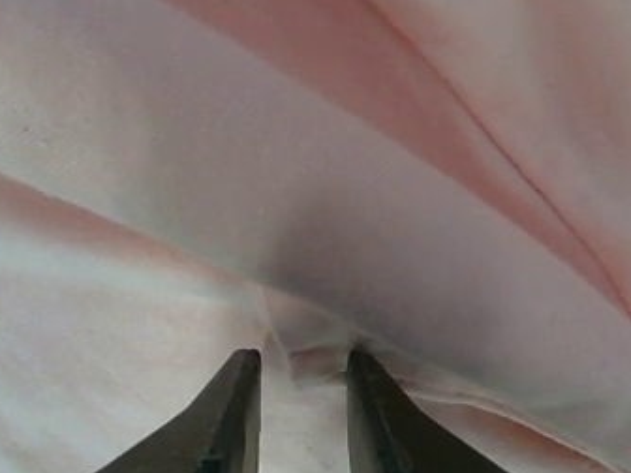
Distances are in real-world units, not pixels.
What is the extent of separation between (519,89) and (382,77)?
0.023 meters

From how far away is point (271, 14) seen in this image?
130 mm

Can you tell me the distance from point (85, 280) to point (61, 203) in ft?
0.060

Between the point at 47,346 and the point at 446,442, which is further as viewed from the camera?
the point at 47,346

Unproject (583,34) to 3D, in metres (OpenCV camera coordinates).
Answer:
(0.044, -0.033, 0.123)

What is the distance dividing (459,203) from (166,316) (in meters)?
0.075

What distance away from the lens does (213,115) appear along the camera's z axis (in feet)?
0.353

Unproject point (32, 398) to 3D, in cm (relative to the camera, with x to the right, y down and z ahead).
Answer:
(-7.0, 4.0, 17.8)

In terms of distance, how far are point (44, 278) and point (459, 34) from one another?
10.4 cm

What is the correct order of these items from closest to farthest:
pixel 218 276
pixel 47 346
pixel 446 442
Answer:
pixel 446 442 < pixel 218 276 < pixel 47 346

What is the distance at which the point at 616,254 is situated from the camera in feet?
0.428

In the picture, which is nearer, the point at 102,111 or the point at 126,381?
the point at 102,111

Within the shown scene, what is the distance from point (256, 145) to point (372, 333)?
3.6 centimetres

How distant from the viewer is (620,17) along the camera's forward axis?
0.121m

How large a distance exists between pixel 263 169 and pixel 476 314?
0.039 metres

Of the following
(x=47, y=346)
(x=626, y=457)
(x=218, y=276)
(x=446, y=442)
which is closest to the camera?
(x=446, y=442)

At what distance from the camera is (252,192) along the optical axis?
11.0 cm

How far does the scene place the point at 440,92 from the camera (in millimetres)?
127

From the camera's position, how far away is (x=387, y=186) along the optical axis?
11.3cm

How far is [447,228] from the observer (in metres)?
0.113

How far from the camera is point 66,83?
0.328 feet

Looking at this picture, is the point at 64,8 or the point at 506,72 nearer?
the point at 64,8

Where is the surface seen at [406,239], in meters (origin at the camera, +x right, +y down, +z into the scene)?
(0.014, 0.001, 0.112)
